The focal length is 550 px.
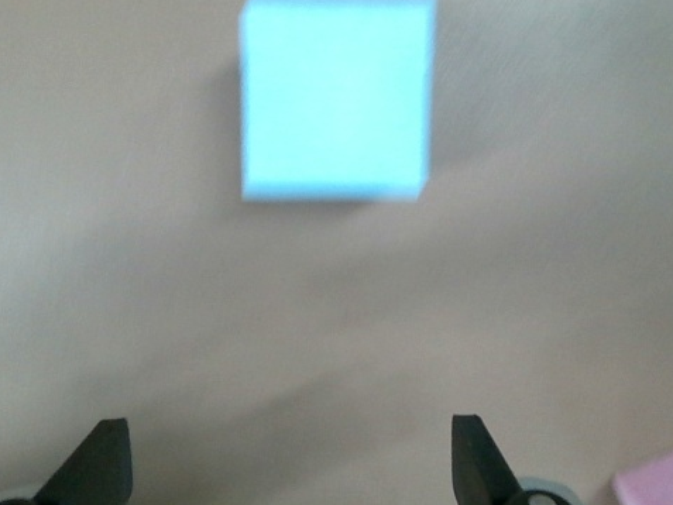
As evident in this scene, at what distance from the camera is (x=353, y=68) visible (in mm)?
173

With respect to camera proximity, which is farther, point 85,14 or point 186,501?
point 186,501

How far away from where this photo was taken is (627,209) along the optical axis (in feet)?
0.796

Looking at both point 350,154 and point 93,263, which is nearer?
point 350,154

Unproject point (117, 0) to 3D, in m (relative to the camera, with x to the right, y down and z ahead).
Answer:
(-0.091, -0.105, 0.220)

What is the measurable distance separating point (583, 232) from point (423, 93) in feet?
0.376

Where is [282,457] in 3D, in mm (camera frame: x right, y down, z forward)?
(-25, 96, 258)

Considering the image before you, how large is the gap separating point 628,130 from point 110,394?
0.259m

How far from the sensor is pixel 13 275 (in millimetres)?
239

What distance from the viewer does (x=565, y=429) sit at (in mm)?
260

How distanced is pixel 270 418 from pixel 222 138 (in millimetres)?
129

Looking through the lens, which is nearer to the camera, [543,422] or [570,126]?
[570,126]

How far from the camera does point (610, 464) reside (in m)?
0.264

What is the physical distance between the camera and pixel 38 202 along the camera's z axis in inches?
9.21

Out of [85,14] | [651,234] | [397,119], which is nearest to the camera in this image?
[397,119]

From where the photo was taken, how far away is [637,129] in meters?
0.236

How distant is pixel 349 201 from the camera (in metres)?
0.238

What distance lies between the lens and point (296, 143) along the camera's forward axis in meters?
0.178

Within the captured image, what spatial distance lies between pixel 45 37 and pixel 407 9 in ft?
0.505

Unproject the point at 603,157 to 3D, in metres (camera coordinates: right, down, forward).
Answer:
(0.117, -0.042, 0.238)

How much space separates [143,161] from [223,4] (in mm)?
74

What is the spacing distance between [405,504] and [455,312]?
9.6cm

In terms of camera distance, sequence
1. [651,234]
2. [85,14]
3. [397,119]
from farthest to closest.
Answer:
[651,234], [85,14], [397,119]
